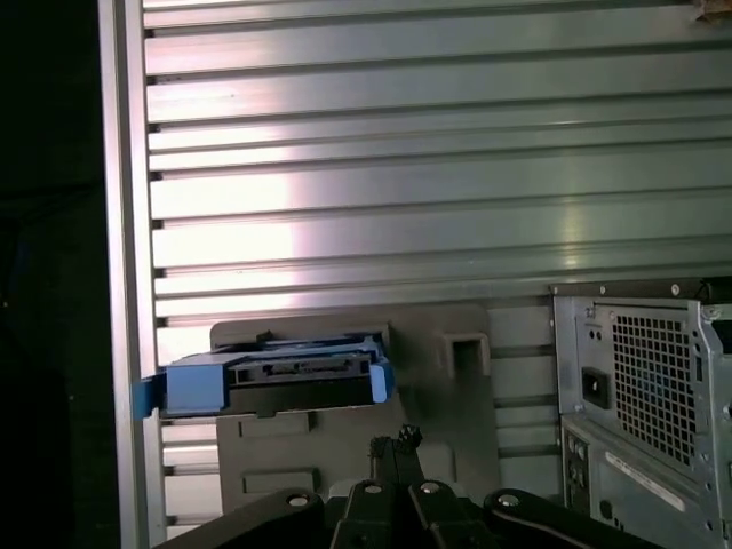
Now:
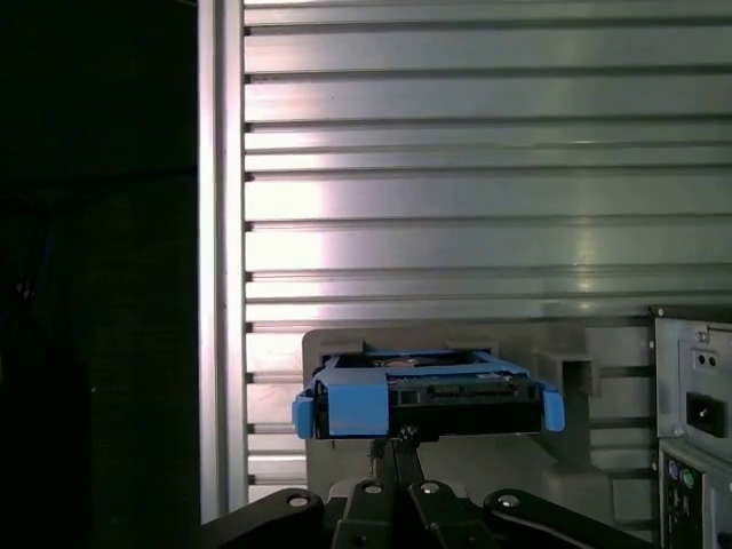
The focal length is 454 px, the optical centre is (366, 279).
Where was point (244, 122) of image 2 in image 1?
[148, 123]
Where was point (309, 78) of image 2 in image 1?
[211, 77]
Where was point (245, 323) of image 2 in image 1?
[156, 318]
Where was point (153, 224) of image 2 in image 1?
hidden
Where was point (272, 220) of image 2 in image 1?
[181, 217]
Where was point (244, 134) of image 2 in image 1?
[148, 134]
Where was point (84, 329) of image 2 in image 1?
[58, 338]
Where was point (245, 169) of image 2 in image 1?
[150, 169]
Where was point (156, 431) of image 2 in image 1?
hidden
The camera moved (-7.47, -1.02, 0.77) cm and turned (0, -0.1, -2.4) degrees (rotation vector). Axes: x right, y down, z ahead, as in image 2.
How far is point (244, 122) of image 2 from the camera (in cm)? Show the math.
Match in image 1: (148, 123)
Lens distortion: small
Corrected for the turn = (148, 123) rotated by (0, 0.1, 2.4) degrees = (156, 114)
Parallax in x = 156 - 244 = -88 px
Pixels from centre = 156 - 366 = -210 px
Depth = (focal length × move right - pixels from centre × move ahead) / parallax = (454 × (-7.47) - (-210) × 0.77) / (-88) = (-3391.38 - (-161.7)) / (-88) = -3229.68 / (-88) = 36.7 cm
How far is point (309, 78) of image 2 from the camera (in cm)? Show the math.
Match in image 1: (211, 77)
Lens distortion: small
Corrected for the turn = (211, 77) rotated by (0, 0.1, 2.4) degrees = (220, 71)
Parallax in x = 220 - 309 = -89 px
Pixels from centre = 220 - 366 = -146 px
Depth = (focal length × move right - pixels from centre × move ahead) / parallax = (454 × (-7.47) - (-146) × 0.77) / (-89) = (-3391.38 - (-112.42)) / (-89) = -3278.96 / (-89) = 36.8 cm
